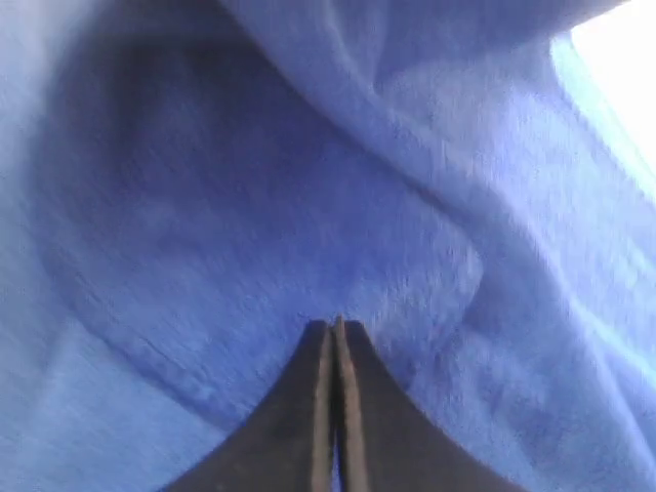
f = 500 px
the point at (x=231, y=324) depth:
14.1cm.
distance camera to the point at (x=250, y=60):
16.3cm.
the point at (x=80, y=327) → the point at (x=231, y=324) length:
3.8cm.
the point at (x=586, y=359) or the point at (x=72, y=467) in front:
The point at (x=72, y=467).
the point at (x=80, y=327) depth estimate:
13.2cm.
